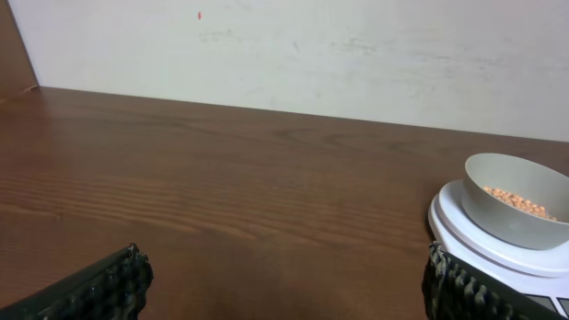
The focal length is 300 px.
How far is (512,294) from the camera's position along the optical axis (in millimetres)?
66

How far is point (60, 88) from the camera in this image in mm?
623

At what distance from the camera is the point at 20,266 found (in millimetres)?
267

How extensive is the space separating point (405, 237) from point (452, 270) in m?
0.272

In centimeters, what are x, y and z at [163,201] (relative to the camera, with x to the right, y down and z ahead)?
(-14.3, 5.0, 35.4)

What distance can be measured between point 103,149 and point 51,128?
0.397 feet

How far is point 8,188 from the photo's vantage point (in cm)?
35.3

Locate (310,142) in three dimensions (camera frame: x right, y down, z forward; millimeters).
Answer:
(45, -29, 512)

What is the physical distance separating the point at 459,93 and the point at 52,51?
80.0cm

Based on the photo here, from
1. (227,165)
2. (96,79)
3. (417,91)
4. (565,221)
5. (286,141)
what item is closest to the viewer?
(565,221)

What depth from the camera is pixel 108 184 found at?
1.228 feet

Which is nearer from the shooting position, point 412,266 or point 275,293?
point 275,293

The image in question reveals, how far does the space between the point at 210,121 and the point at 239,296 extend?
360 mm

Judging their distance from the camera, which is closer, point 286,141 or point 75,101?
point 286,141

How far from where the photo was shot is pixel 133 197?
0.358m

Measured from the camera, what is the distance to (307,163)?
455 mm

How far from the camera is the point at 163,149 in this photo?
456 millimetres

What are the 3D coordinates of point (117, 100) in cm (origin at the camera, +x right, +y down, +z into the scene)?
(-33.2, -11.8, 59.8)

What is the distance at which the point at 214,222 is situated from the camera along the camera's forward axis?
334mm

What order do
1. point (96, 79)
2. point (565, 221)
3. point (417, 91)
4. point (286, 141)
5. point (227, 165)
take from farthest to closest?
point (96, 79) > point (417, 91) > point (286, 141) > point (227, 165) > point (565, 221)

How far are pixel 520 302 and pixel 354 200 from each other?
0.324 metres

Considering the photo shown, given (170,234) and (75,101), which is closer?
(170,234)

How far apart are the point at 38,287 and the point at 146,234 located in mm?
92
